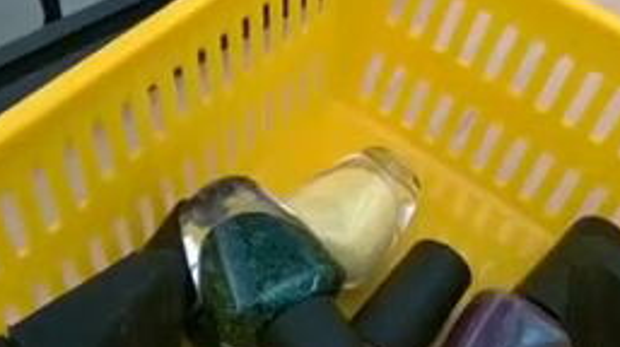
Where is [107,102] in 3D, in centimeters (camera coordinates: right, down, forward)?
(-3.6, -1.3, 14.0)

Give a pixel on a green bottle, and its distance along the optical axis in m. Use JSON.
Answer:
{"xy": [256, 278], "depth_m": 0.138}

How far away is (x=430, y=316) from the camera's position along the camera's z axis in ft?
0.525

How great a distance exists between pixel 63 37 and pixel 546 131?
0.389ft

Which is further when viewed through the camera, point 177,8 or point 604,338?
point 177,8

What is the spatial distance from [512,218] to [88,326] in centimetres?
14.1

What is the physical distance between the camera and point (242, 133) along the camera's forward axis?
18.4cm

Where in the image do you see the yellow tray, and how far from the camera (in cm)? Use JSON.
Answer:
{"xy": [582, 83], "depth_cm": 17.1}

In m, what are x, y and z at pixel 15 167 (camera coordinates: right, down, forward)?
(-0.049, -0.001, 0.129)

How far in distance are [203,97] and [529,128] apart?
77 mm

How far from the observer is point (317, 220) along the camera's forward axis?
168 mm

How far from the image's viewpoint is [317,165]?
0.199 meters

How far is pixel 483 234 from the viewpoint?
7.62 inches

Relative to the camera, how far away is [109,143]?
0.479 feet

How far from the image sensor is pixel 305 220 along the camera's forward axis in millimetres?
168

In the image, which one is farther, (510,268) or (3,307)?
(510,268)

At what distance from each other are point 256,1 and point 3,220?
0.068 meters

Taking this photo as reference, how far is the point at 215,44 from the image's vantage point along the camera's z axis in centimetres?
15.9

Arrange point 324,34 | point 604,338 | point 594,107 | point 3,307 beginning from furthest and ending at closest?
1. point 324,34
2. point 594,107
3. point 3,307
4. point 604,338
